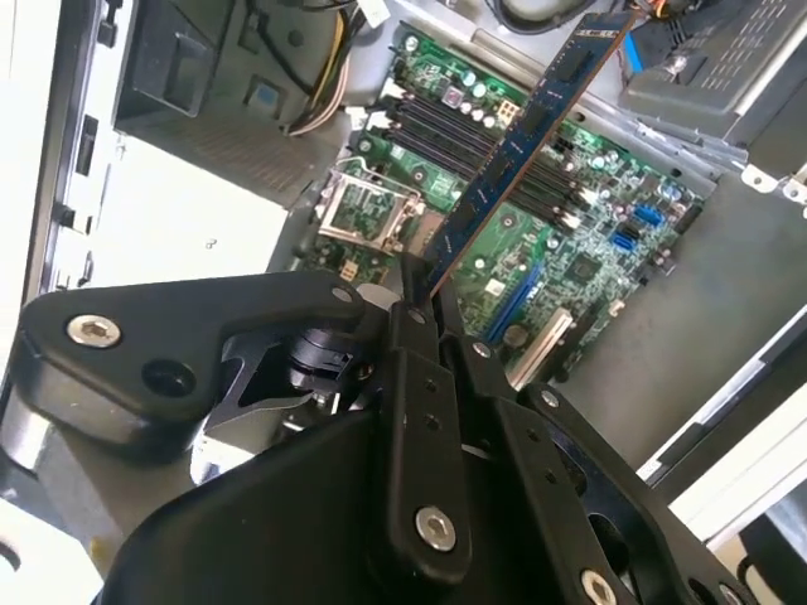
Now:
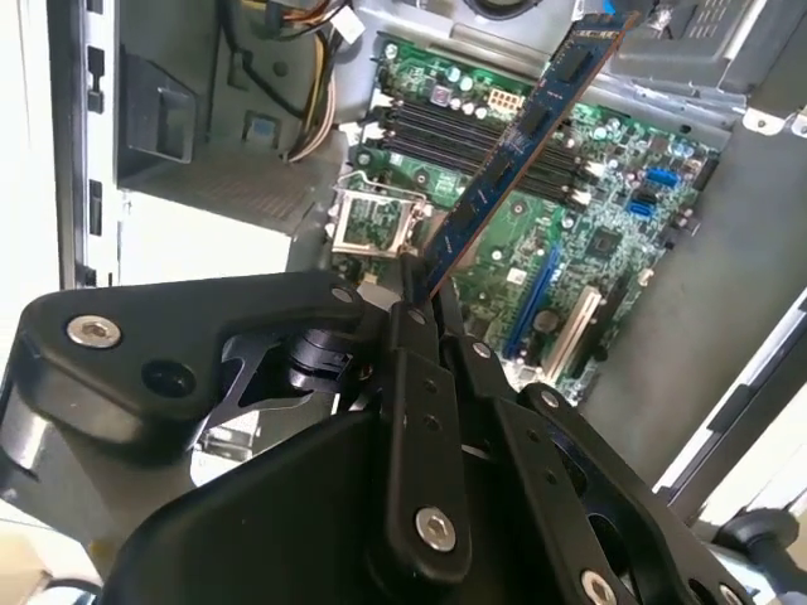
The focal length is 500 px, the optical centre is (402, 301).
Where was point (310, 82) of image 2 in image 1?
[324, 58]
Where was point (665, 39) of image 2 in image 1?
[675, 84]
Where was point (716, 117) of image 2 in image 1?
[706, 167]
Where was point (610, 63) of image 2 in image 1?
[619, 96]
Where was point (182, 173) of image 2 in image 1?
[183, 126]
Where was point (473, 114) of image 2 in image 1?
[481, 121]
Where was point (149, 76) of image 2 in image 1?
[168, 18]
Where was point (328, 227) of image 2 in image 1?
[318, 208]
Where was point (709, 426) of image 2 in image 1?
[659, 458]
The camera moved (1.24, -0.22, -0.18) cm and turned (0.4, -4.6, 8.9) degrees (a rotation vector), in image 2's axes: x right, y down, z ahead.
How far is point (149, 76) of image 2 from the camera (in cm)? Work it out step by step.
In image 1: (168, 18)
Lens distortion: small
Corrected for the turn = (168, 18) rotated by (-0.4, 4.6, -8.9) degrees = (177, 68)
Parallax in x = 177 - 149 = 28 px
Pixels from centre = 177 - 402 = -225 px
Depth = (focal length * move right - pixels from centre * move ahead) / parallax = (500 * 1.24 - (-225) * (-0.18)) / 28 = (620 - 40.5) / 28 = 579.5 / 28 = 20.7 cm
